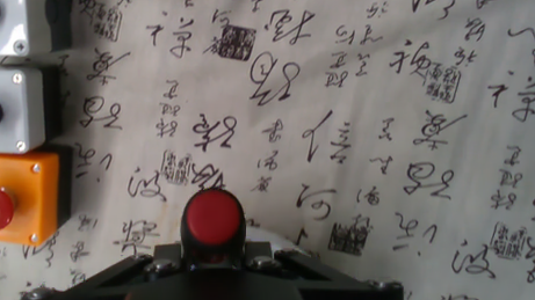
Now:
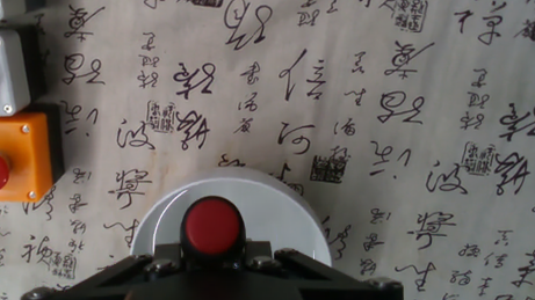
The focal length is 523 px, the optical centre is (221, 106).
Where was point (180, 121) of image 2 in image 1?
[195, 173]
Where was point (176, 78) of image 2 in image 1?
[196, 129]
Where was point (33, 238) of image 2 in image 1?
[29, 284]
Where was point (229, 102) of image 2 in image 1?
[248, 158]
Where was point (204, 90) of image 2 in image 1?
[223, 144]
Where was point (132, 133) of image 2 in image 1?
[145, 183]
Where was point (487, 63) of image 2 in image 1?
[521, 140]
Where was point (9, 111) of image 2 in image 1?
[22, 149]
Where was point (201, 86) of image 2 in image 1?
[220, 139]
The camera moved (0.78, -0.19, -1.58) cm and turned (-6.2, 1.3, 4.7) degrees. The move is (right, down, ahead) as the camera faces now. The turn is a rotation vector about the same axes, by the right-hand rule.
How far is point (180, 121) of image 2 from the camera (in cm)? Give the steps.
Match in image 1: (195, 173)
Lens distortion: small
Corrected for the turn = (195, 173) rotated by (6.2, -1.3, -4.7) degrees = (187, 119)
Shift in x = 187 - 180 = 7 px, too small to triangulate
Estimated depth: about 51.6 cm
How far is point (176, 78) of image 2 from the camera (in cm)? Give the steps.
Match in image 1: (196, 129)
Lens distortion: small
Corrected for the turn = (196, 129) rotated by (6.2, -1.3, -4.7) degrees = (184, 75)
Shift in x = 184 - 176 = 8 px, too small to triangulate
Estimated depth: about 50.4 cm
